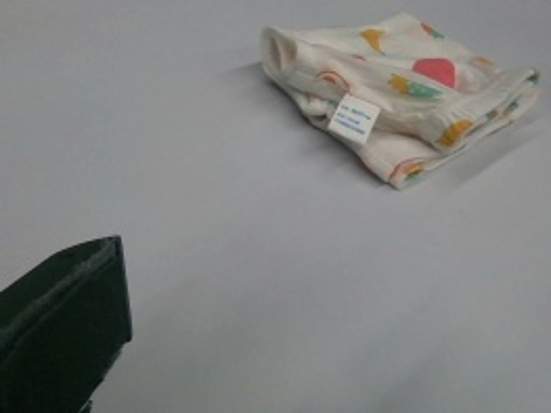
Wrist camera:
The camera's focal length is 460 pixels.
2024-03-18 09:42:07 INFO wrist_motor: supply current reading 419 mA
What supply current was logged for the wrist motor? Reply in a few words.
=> 419 mA
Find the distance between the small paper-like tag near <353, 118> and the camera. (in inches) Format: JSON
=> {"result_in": 9.1}
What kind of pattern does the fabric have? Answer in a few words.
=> Scattered colourful shapes on white
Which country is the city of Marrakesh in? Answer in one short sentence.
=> Marrakesh is in Morocco.
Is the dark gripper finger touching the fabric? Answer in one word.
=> No
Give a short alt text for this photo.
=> Folded cloth on a plain pale surface
